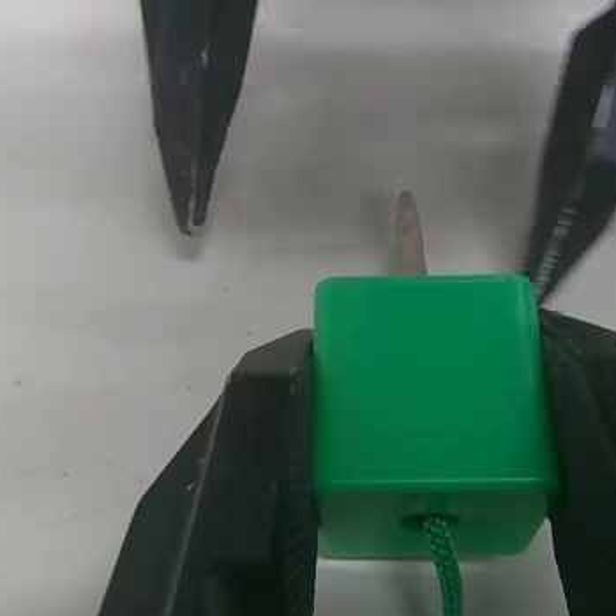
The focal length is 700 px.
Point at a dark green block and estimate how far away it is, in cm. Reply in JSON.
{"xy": [431, 408], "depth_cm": 8.0}
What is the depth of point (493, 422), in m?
0.079
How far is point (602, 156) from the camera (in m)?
0.104
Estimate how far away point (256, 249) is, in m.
0.123
